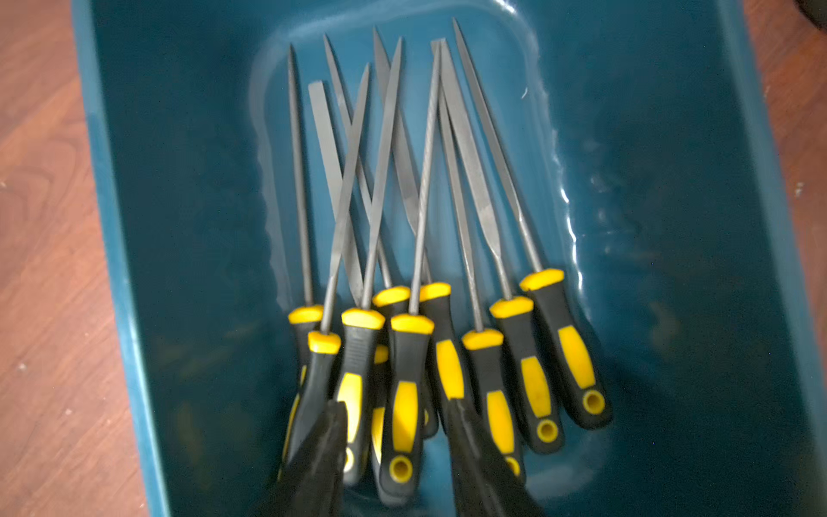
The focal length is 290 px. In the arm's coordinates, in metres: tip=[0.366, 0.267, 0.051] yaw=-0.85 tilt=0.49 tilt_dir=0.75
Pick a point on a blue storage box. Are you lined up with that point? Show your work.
Blue storage box: at (621, 87)
Going straight down, the gripper lands at: (406, 393)
Gap right in the picture ≈ 0.075 m
Gap up in the picture ≈ 0.106 m
Picture right, in the arm's axes = (cos(yaw), sin(yaw)) = (cos(-0.85), sin(-0.85)) = (0.660, -0.751)
Picture up, in the arm's axes = (-sin(yaw), cos(yaw)) = (0.751, 0.660)
Move = gap right × picture right + gap up × picture up = 0.075 × (0.660, -0.751) + 0.106 × (0.751, 0.660) = (0.129, 0.014) m
Target = tip + move = (0.366, 0.267) + (0.129, 0.014) = (0.495, 0.281) m
Distance to move = √(0.129² + 0.014²) = 0.130 m
Lined up (within 0.02 m)? 0.130 ≥ 0.02, so no
